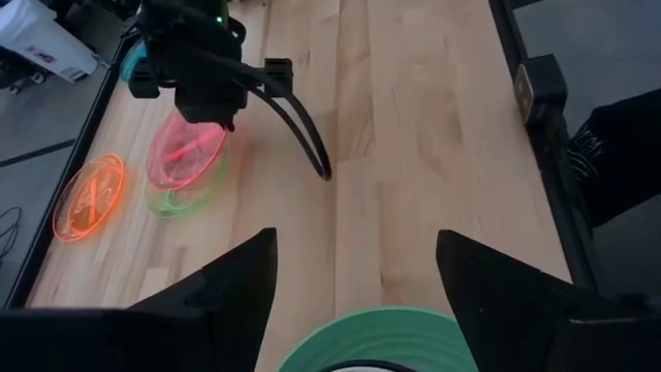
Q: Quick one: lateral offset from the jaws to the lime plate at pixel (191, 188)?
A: About 20.7 cm left.
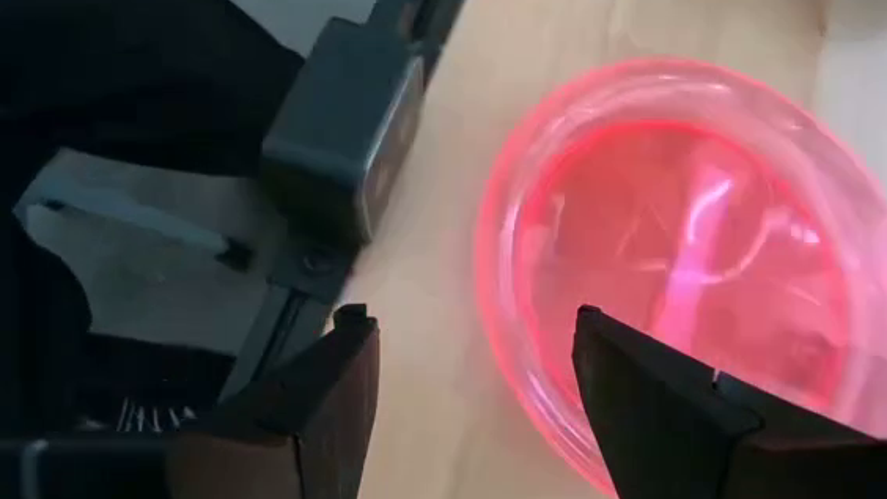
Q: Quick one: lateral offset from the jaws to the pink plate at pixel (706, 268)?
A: About 8.5 cm right.
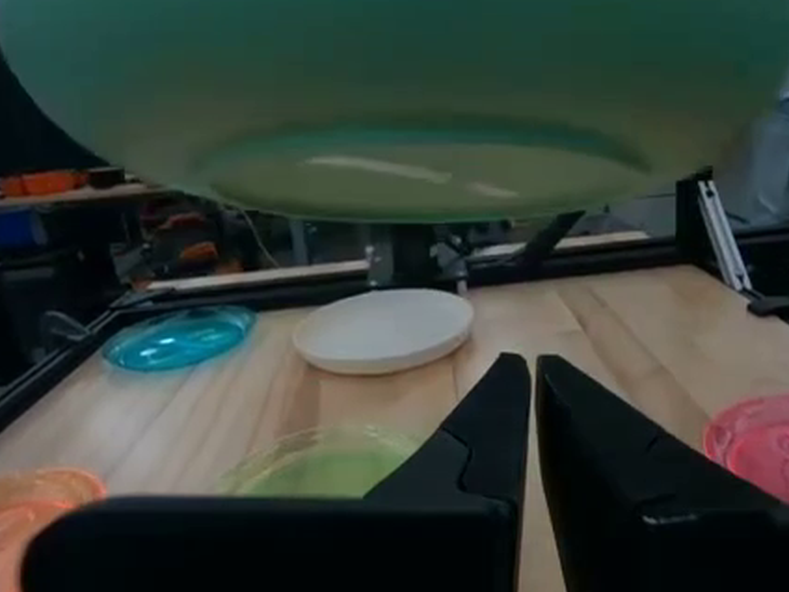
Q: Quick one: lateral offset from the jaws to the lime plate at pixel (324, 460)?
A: About 12.7 cm left.
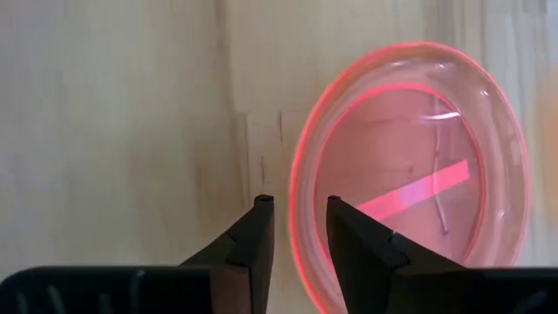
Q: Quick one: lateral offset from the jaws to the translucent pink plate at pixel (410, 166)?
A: About 6.4 cm right.
